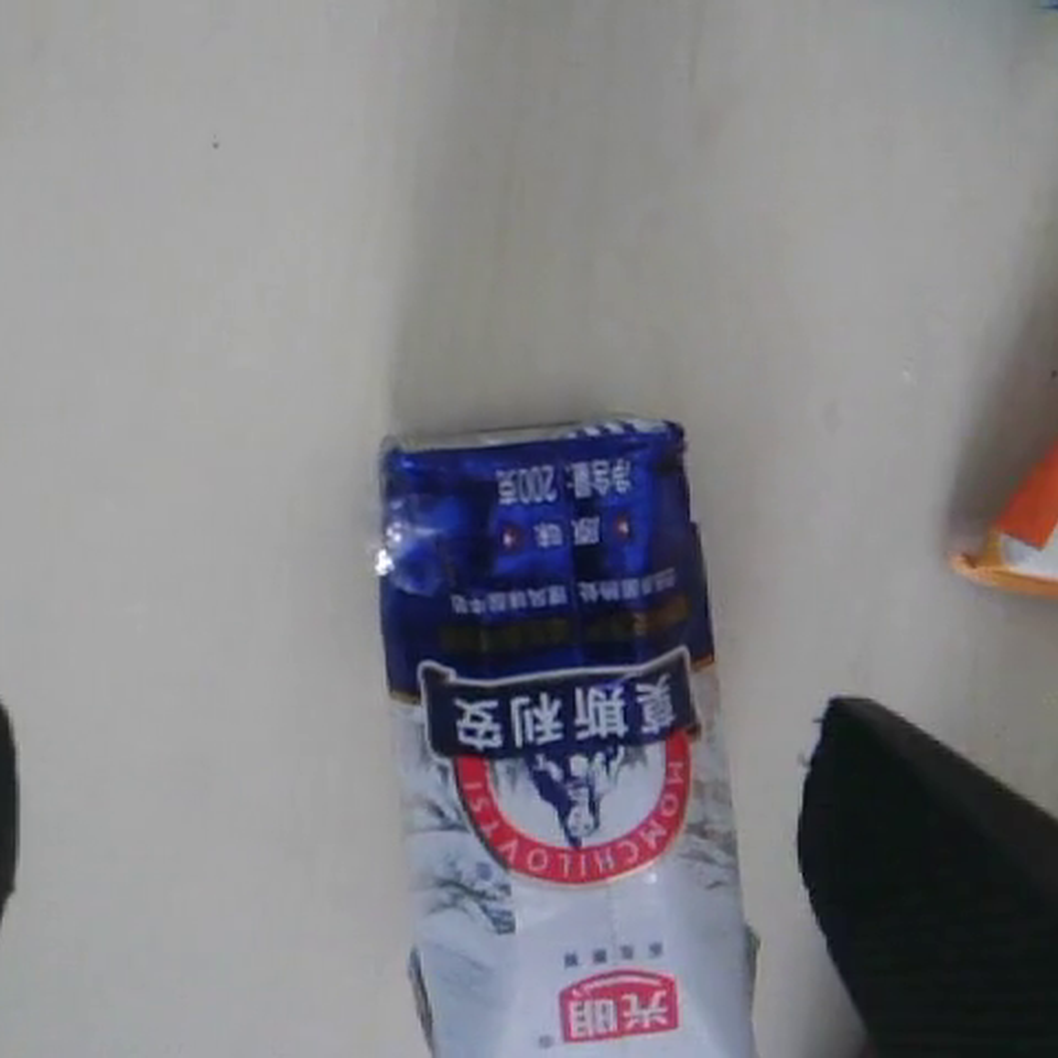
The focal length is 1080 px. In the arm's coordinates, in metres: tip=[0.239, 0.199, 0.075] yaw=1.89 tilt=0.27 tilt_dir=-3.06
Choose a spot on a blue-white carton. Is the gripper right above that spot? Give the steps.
Blue-white carton: pixel (556, 706)
Spot straight below the gripper: (395, 656)
Offset right in the picture ≈ 0.025 m
Offset up in the picture ≈ -0.005 m
Picture right, in the arm's axes = (cos(yaw), sin(yaw)) = (cos(1.89), sin(1.89)) = (-0.314, 0.949)
Picture up, in the arm's axes = (-sin(yaw), cos(yaw)) = (-0.949, -0.314)
Move = offset right × picture right + offset up × picture up = 0.025 × (-0.314, 0.949) + (-0.005) × (-0.949, -0.314) = (-0.003, 0.025) m
Target = tip + move = (0.239, 0.199) + (-0.003, 0.025) = (0.236, 0.224) m
Length of the move = √((-0.003)² + 0.025²) = 0.025 m
Lined up (within 0.02 m)? 0.025 ≥ 0.02, so no
